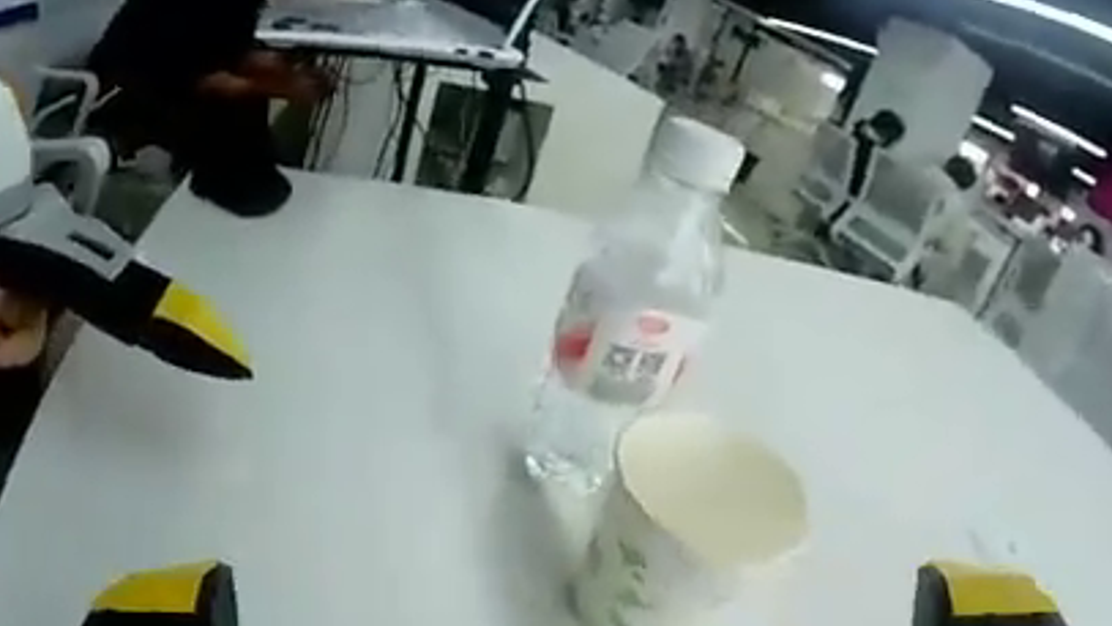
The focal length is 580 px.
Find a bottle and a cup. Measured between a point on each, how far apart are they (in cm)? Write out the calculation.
Bottle: pixel (635, 313), depth ≈ 21.9 cm
Cup: pixel (703, 504), depth ≈ 18.0 cm
Offset in the image plane ≈ 6.6 cm
Depth offset = 21.9 − 18.0 = 3.9 cm
Distance = √(offset in the image plane² + depth offset²) = √(6.6² + 3.9²) = 7.7 cm
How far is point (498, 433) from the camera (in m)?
0.298
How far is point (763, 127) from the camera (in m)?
4.517
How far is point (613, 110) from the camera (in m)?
1.995
